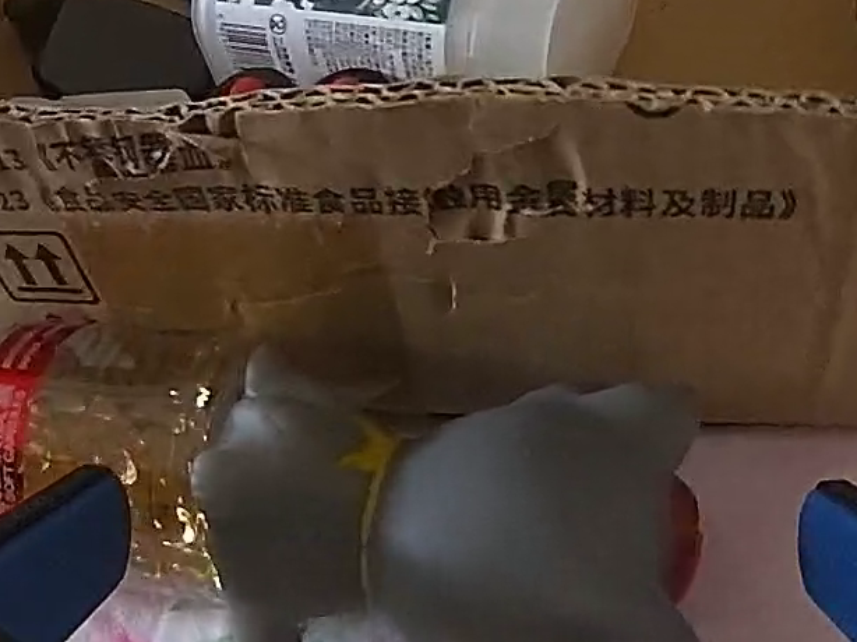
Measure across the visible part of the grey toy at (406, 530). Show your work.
Physical size ≈ 6.8 cm
Edge pixels: (203, 512), (682, 556)
Apparent size = √((682 − 203)² + (556 − 512)²) = 481 px
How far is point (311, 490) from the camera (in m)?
0.145
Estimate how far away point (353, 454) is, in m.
0.150
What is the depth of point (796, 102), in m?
0.133
